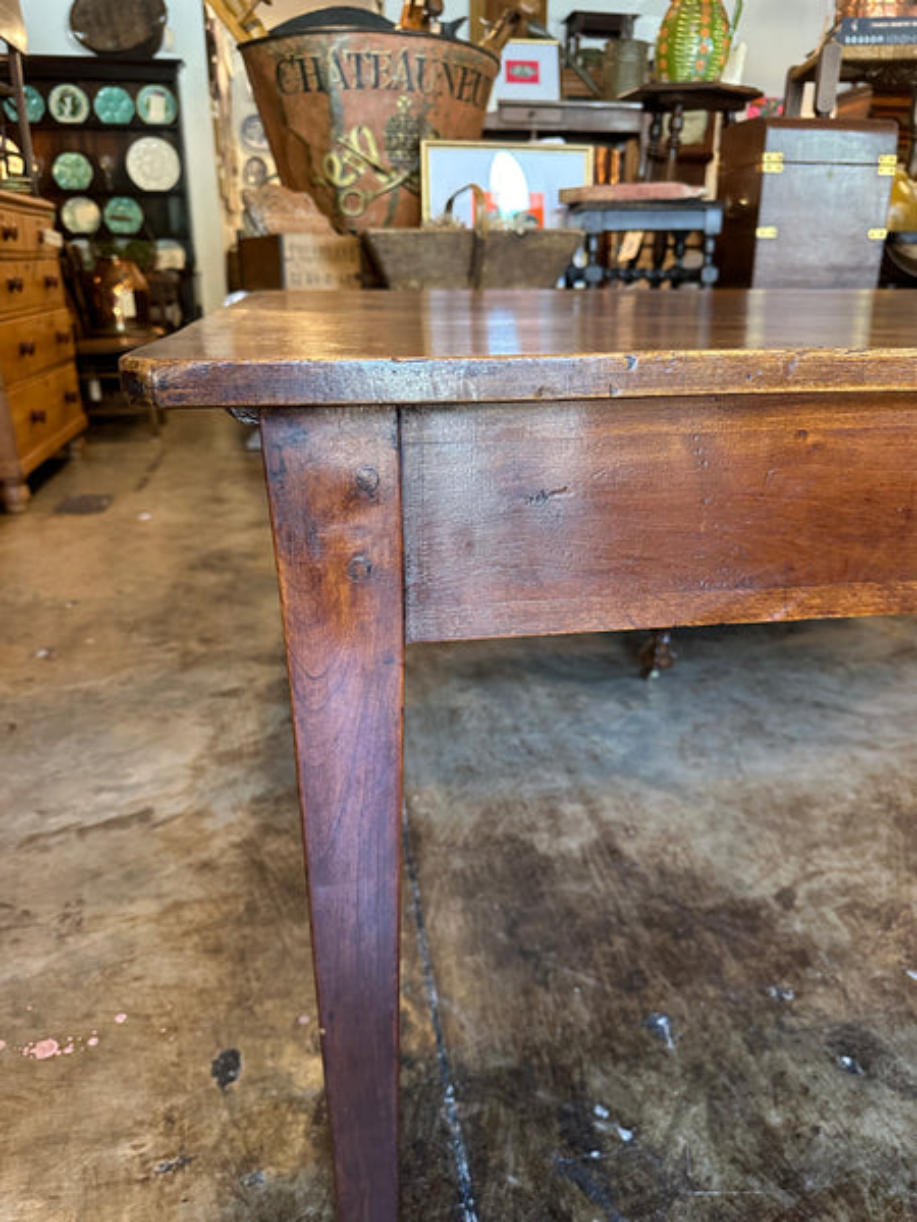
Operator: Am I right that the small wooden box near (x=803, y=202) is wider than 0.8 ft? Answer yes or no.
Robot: Yes
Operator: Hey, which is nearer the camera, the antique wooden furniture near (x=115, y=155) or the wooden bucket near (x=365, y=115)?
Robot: The wooden bucket
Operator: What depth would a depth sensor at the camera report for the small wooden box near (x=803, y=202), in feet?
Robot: ~9 ft
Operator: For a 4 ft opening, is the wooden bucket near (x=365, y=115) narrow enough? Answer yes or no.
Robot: Yes
